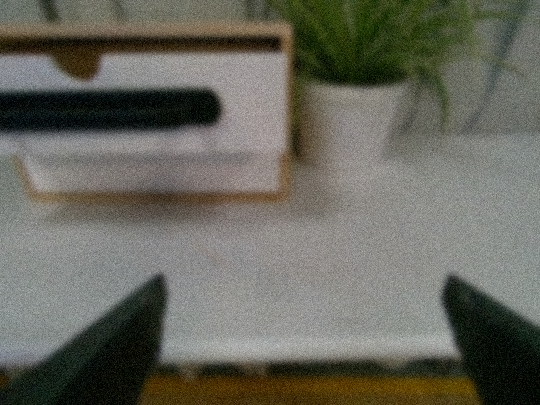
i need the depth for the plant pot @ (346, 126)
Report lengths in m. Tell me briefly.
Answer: About 0.477 m.
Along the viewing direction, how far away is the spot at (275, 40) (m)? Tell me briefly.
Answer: Approximately 0.357 m.
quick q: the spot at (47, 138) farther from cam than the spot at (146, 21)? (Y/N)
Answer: N.
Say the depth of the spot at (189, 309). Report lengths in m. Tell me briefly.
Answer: Somewhere near 0.295 m.
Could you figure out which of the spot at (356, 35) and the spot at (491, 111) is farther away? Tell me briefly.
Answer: Looks like the spot at (491, 111).
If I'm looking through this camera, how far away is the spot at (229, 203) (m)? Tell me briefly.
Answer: The depth is 0.446 m.
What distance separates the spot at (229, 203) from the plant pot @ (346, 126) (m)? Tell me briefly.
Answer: It's about 0.198 m.
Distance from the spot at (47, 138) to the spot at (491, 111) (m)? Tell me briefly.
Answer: Close to 0.718 m.
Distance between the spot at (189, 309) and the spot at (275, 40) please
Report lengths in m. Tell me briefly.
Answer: Just about 0.286 m.
